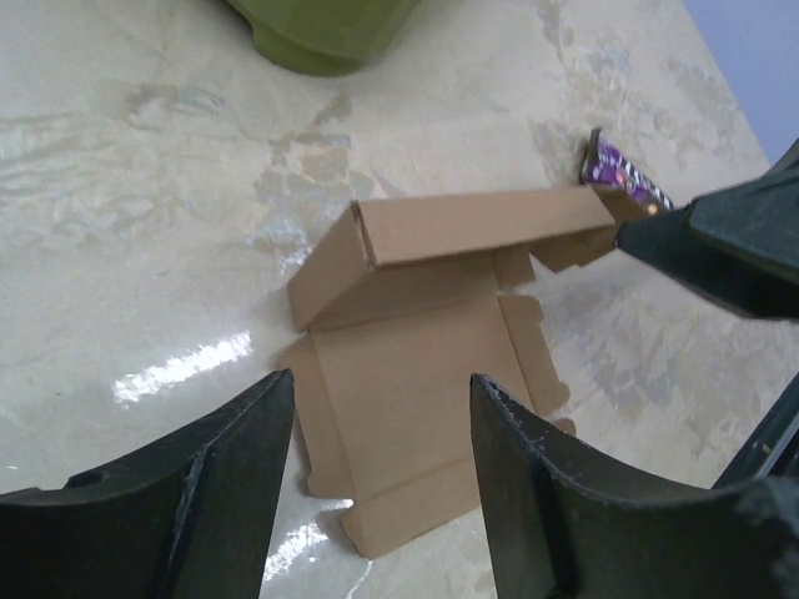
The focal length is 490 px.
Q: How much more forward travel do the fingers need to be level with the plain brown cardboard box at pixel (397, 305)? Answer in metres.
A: 0.091 m or so.
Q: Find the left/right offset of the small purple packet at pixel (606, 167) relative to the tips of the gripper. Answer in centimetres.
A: Roughly 15.6 cm right for the small purple packet at pixel (606, 167).
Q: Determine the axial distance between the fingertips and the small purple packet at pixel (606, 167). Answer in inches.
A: Something like 9.1 in.
